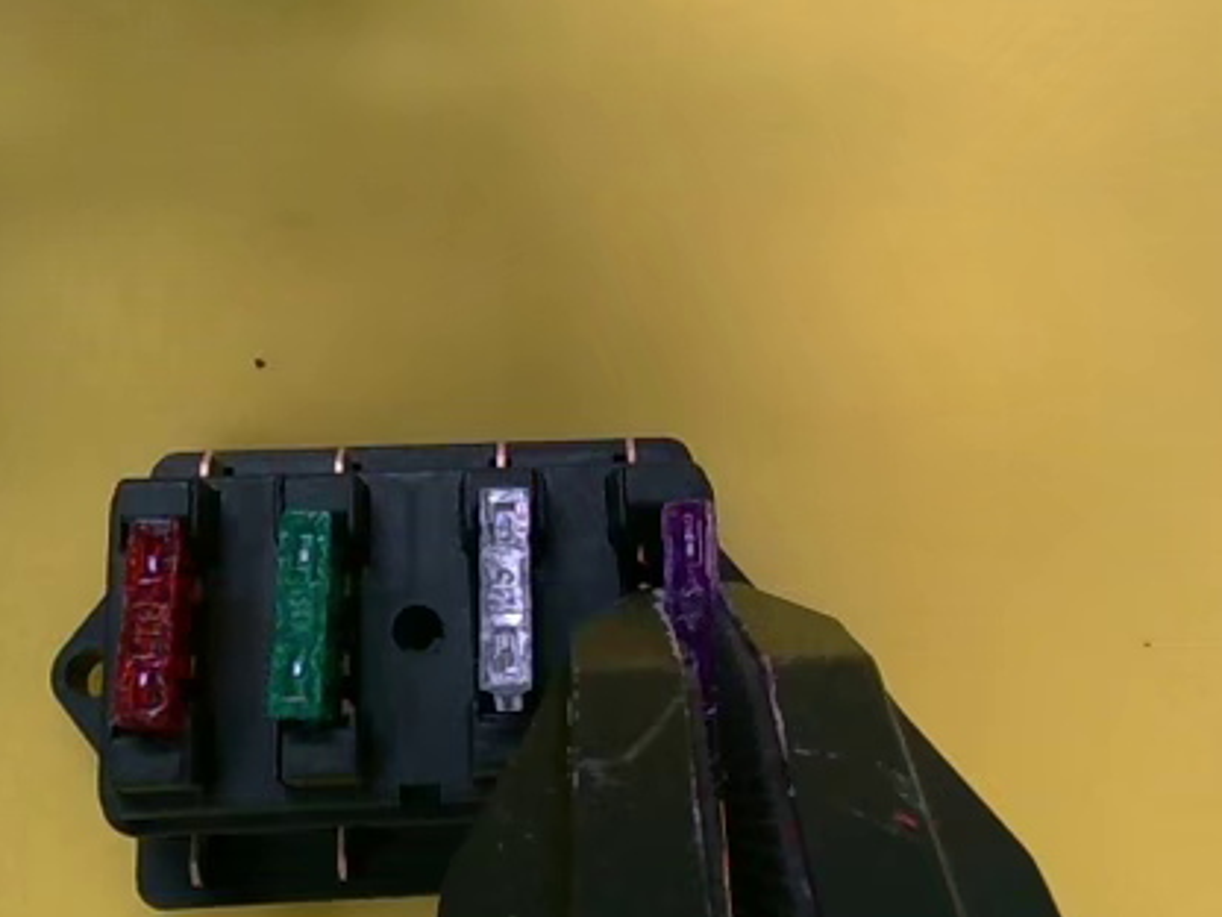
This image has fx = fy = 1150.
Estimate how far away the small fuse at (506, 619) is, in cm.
12.0
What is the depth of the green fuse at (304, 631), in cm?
11.9
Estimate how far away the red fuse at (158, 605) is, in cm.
11.9
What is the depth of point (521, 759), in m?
0.073
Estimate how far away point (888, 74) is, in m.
0.174
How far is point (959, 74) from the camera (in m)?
0.176
